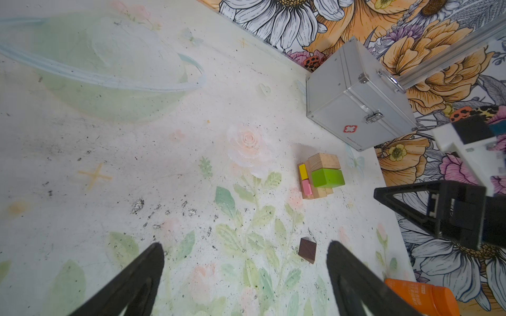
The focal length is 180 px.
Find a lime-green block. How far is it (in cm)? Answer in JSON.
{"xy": [327, 178], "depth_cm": 33.3}
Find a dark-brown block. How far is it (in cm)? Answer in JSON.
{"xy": [308, 246], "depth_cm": 33.4}
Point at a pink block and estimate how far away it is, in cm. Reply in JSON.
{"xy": [306, 186], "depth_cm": 37.0}
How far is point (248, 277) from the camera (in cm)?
26.8
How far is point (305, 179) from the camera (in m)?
0.37
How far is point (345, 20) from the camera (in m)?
0.51
